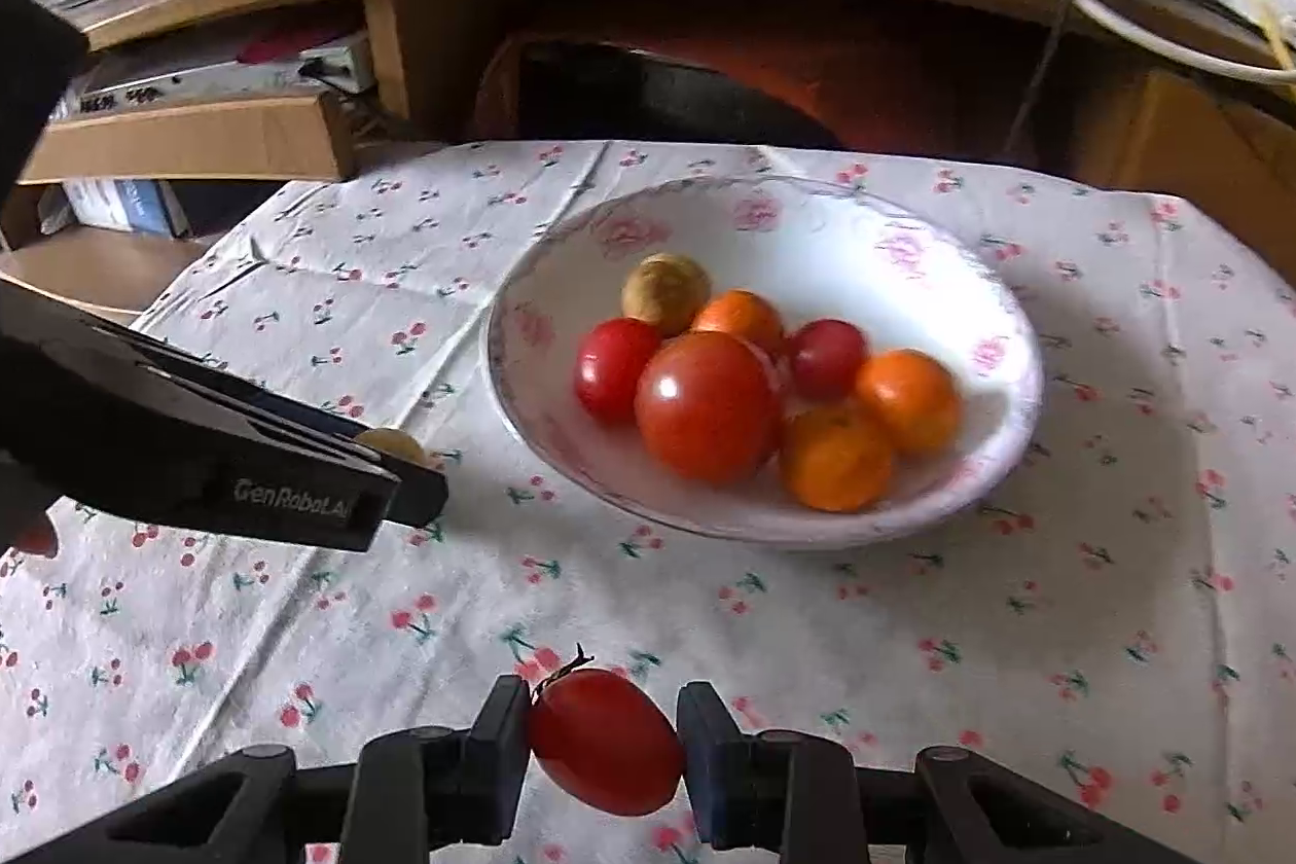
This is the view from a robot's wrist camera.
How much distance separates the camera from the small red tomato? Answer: 13.0 cm.
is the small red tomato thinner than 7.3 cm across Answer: Yes.
